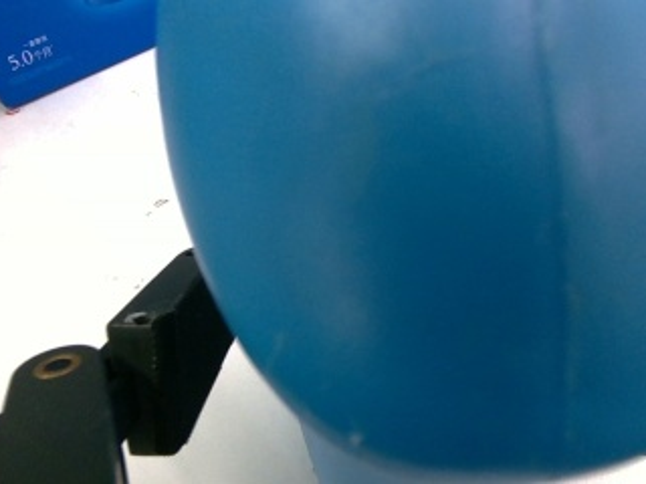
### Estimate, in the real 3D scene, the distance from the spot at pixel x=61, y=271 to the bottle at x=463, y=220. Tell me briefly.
It's about 9.7 inches.

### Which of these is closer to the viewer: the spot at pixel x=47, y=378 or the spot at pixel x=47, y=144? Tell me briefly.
That would be the spot at pixel x=47, y=378.

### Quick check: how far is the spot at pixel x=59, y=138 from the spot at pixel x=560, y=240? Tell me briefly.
About 14.1 inches, straight-line.

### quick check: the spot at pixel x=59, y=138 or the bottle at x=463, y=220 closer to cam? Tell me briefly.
It looks like the bottle at x=463, y=220 is nearer.

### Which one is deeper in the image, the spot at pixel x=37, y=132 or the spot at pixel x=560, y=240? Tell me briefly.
The spot at pixel x=37, y=132.

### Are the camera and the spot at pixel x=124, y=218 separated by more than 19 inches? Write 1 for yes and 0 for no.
0

